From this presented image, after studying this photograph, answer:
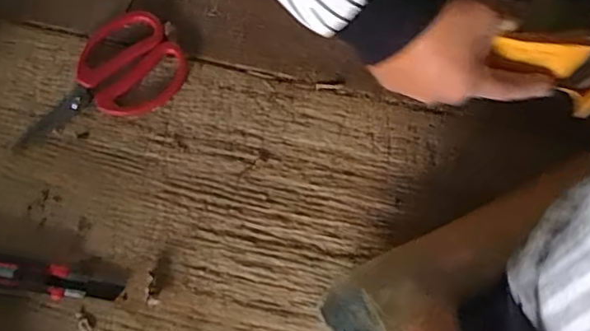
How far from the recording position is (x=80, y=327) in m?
0.48

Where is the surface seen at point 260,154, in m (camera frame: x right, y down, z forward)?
(-0.034, -0.011, 0.528)

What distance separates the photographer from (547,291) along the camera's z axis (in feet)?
0.96

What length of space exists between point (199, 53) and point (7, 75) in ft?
0.62

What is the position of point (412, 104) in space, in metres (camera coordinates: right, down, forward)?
(0.115, -0.061, 0.552)

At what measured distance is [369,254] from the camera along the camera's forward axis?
0.52m

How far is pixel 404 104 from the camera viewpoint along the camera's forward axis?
0.55 m

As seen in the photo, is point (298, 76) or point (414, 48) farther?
point (298, 76)

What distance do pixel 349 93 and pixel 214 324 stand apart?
0.848 feet

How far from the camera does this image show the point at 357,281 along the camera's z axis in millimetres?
430

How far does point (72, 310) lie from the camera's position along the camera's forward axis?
1.569 ft

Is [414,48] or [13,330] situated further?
[13,330]

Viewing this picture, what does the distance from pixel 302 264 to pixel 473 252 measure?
161 mm

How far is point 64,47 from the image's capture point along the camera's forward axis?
532 mm

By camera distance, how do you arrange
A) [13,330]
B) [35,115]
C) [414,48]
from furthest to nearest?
[35,115] → [13,330] → [414,48]

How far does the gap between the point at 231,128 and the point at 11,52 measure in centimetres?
23.6

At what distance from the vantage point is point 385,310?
401mm

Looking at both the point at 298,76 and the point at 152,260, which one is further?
the point at 298,76

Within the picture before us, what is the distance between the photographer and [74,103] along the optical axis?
51.7cm

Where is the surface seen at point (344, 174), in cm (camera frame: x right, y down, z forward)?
(4.7, 0.9, 53.3)

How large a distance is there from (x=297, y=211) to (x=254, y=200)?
0.139 ft

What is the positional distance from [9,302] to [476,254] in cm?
39.5

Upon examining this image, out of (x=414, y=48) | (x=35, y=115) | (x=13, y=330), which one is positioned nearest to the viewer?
(x=414, y=48)
